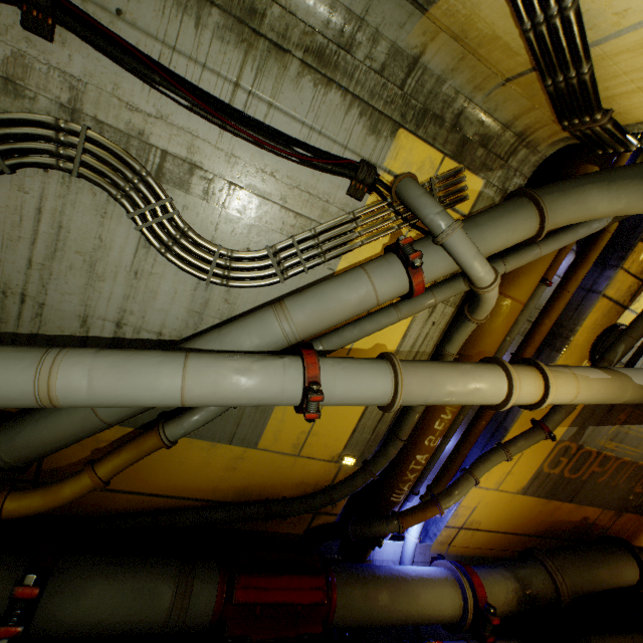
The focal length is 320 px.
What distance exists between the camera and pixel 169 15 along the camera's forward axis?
2.76 m

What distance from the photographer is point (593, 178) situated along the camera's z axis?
11.0ft

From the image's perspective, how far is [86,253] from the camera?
10.7 feet

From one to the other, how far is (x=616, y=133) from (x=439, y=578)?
6.55 meters

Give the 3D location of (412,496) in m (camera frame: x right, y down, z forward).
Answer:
(1.66, 3.21, 5.88)

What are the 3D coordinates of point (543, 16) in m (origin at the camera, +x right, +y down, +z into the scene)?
(1.56, -2.15, 2.27)

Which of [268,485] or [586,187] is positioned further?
[268,485]

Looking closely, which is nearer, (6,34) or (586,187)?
(6,34)

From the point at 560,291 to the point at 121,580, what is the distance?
23.0 ft

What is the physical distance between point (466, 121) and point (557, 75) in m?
1.02

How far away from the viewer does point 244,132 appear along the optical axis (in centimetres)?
311

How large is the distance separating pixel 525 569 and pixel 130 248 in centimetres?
834

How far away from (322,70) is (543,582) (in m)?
8.69

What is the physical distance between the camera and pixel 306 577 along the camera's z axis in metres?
4.39

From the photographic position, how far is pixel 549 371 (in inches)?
150

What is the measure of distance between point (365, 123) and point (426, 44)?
845mm

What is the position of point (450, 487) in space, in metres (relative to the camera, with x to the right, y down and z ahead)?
(2.11, 2.72, 5.26)

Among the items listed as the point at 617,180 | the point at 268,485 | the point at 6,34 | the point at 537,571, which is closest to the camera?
the point at 6,34

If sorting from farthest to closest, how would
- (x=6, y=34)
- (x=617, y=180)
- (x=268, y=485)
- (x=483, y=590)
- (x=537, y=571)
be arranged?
(x=537, y=571) > (x=483, y=590) > (x=268, y=485) > (x=617, y=180) > (x=6, y=34)

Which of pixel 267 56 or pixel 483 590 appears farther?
pixel 483 590

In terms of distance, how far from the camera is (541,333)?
519 cm

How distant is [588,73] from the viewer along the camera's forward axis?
8.41 feet

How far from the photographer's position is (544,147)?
3840mm
